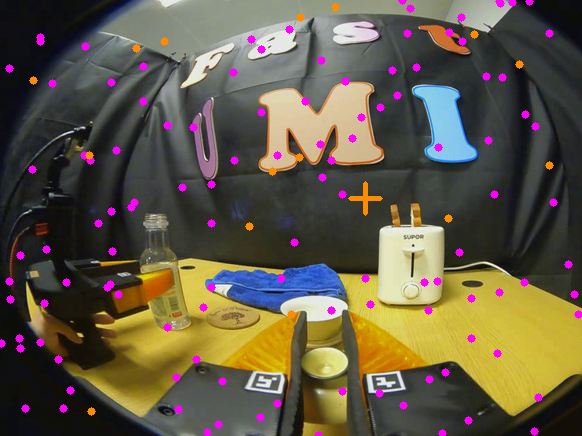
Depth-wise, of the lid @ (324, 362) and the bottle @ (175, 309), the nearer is the lid.
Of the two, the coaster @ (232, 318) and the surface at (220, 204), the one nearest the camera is the coaster @ (232, 318).
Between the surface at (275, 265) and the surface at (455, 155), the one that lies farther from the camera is the surface at (275, 265).
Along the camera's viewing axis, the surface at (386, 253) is 14 inches out.
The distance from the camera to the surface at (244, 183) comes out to 29 inches.
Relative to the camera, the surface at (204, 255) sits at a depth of 33 inches.
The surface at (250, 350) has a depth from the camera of 4 inches.
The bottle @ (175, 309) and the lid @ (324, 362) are 11 inches apart.
